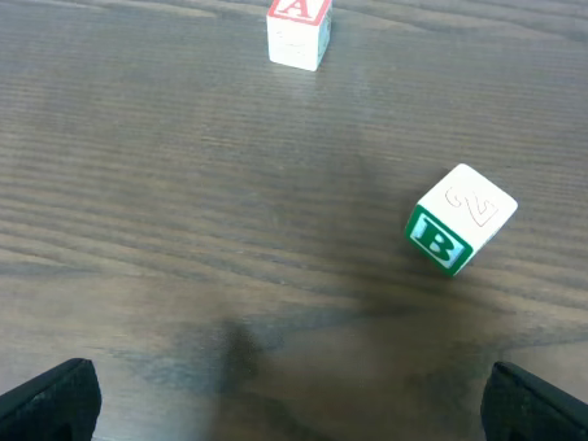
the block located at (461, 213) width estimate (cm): 4.1
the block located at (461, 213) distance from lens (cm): 17.1
